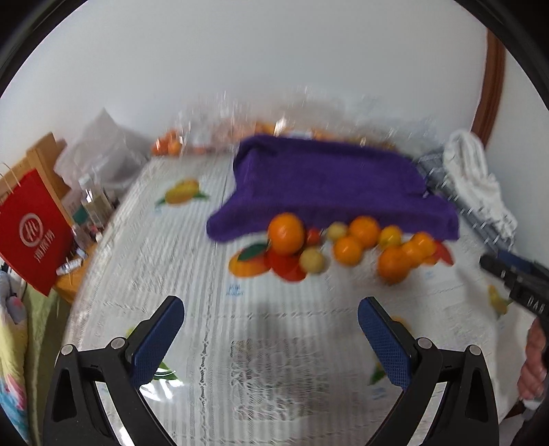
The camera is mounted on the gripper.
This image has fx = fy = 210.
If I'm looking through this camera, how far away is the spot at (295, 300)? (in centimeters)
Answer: 19.5 centimeters
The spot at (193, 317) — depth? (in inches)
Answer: 7.0 inches
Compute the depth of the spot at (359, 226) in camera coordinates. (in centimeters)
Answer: 22.8 centimeters
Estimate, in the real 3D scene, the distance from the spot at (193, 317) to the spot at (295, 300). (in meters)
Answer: 0.098 meters
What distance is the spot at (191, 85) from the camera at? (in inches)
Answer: 14.9 inches
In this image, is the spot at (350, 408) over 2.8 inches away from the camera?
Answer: yes
